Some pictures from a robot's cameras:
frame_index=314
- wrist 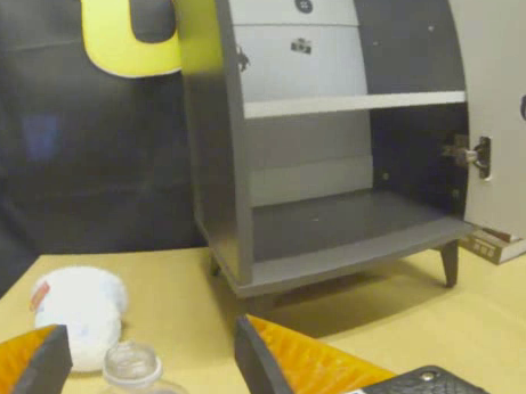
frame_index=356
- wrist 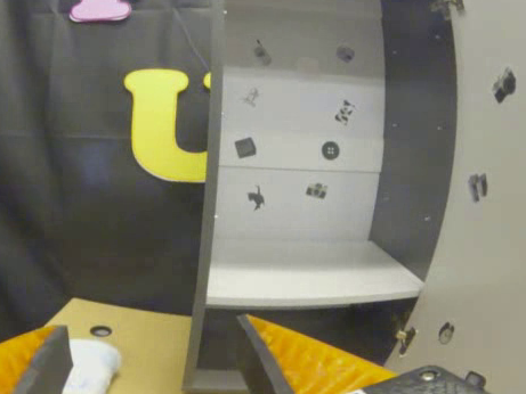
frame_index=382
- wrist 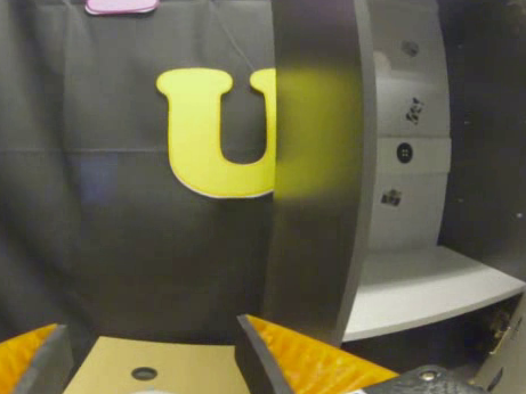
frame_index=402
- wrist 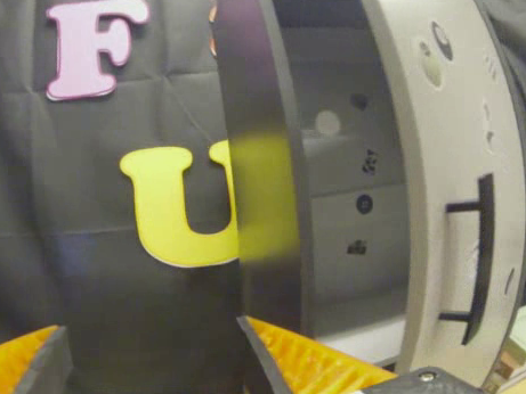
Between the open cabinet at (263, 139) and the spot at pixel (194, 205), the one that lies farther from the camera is the spot at pixel (194, 205).
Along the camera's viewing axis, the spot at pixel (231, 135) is 678 mm out.
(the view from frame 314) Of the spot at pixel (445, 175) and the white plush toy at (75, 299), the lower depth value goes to the white plush toy at (75, 299).
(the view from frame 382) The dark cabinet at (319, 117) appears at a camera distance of 462 mm.
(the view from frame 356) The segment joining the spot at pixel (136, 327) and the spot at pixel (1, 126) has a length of 765 mm.
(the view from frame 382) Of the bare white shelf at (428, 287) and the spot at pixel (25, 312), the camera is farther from the spot at pixel (25, 312).
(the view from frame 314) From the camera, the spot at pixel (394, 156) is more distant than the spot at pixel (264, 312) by 142 mm.
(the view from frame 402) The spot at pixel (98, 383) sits 788 mm from the camera.
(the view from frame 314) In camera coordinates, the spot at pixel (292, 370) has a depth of 121 mm.
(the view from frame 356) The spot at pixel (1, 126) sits 808 mm from the camera.
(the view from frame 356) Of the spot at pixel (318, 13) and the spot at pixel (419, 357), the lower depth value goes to the spot at pixel (419, 357).
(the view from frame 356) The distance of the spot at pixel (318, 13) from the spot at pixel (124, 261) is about 892 mm.
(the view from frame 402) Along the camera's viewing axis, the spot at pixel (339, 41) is 766 mm out.
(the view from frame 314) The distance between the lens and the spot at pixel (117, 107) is 744 mm.
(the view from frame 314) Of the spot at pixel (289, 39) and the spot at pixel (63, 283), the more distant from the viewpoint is the spot at pixel (289, 39).
